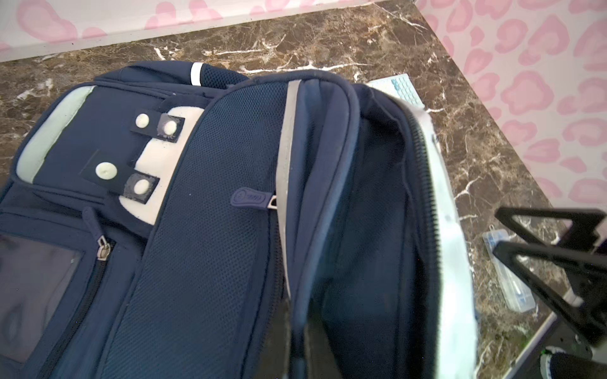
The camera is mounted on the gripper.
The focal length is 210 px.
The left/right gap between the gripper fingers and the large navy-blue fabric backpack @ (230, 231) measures 0.043 m left.
